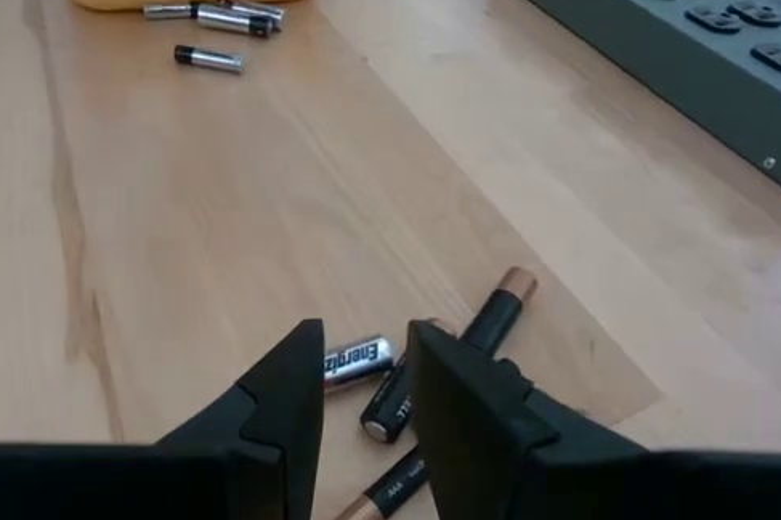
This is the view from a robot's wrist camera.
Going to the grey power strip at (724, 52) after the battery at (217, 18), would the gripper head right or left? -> Right
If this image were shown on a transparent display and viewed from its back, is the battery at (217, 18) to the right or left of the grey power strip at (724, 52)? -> Right
